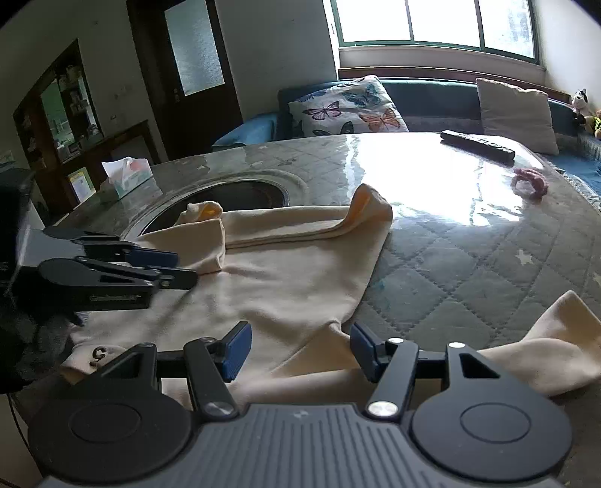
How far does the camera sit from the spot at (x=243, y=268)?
Approx. 26.1 centimeters
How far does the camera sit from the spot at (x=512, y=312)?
Approx. 17.0 centimeters
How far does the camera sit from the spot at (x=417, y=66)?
Approx. 182.0 centimeters
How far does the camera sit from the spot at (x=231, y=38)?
Approx. 153.2 centimeters
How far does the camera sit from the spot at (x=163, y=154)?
Approx. 230.2 centimeters
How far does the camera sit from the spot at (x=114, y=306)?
Approx. 16.7 centimeters
